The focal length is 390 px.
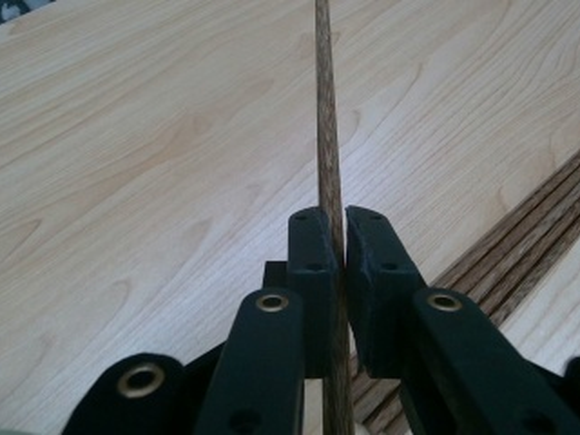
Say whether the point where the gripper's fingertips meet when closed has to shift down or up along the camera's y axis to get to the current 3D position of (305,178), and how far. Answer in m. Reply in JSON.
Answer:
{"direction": "up", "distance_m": 0.029}

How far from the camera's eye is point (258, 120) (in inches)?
9.66

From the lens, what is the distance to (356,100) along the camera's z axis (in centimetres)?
25.3

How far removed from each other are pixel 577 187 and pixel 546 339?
9.1cm

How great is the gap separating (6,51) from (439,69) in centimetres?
30.3

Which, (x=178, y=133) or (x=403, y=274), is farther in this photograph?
(x=178, y=133)

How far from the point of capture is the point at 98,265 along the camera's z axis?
0.200m

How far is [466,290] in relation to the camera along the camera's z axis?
0.187 metres

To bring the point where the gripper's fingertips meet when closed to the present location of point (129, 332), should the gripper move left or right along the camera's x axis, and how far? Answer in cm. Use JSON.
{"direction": "left", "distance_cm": 8.7}

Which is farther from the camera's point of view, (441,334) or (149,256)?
(149,256)

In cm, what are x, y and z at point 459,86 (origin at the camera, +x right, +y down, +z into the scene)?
(11.3, -8.7, 25.9)

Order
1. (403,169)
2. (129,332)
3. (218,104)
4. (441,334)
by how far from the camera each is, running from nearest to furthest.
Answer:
(441,334) < (129,332) < (403,169) < (218,104)

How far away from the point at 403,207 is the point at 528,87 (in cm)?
13.3

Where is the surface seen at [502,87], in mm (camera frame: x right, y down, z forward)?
(141, -86, 257)

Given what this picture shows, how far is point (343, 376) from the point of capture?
0.265 ft

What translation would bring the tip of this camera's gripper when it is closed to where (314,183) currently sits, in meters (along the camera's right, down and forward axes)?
(0.002, -0.026, 0.110)

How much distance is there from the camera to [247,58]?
27.2 cm

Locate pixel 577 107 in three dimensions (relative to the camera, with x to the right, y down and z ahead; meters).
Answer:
(0.185, -0.071, 0.249)

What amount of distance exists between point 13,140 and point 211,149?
0.122 meters

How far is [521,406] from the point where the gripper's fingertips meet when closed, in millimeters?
68

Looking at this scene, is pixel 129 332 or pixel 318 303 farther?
pixel 129 332

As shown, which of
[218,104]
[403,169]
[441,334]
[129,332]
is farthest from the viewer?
[218,104]

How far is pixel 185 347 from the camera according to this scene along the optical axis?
181 millimetres

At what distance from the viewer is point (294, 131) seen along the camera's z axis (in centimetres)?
24.1

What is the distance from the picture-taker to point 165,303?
0.627 feet

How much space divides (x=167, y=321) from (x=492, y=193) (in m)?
0.186

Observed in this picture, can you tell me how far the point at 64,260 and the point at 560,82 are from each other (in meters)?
0.324
